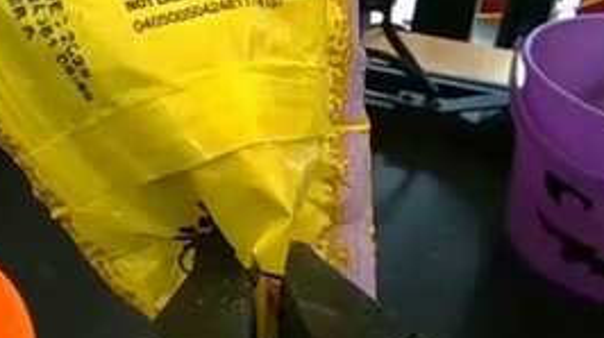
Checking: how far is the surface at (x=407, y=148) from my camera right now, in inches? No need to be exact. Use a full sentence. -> The distance between the lens and the surface at (x=407, y=148) is 22 in.
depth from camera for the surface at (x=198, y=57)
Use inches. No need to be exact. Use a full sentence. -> Measured from the camera, the surface at (x=198, y=57) is 4 in away.
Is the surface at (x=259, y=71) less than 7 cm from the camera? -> No.
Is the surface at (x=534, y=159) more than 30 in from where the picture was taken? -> No.
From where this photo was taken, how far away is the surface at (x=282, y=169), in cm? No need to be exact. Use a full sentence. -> The range from the camera to the surface at (x=282, y=169) is 10 cm.
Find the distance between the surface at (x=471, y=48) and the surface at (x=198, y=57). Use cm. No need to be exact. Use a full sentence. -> Between the surface at (x=471, y=48) and the surface at (x=198, y=57), the distance is 60 cm.
